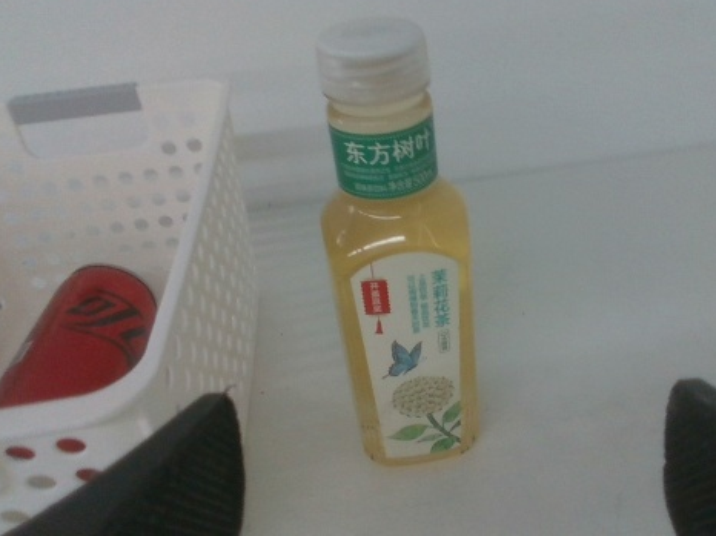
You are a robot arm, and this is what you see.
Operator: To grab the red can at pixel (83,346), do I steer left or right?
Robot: Looks like left.
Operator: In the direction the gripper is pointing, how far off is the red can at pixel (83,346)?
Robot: Still 207 millimetres.
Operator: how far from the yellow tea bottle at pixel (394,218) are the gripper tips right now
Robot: My estimate: 157 millimetres.
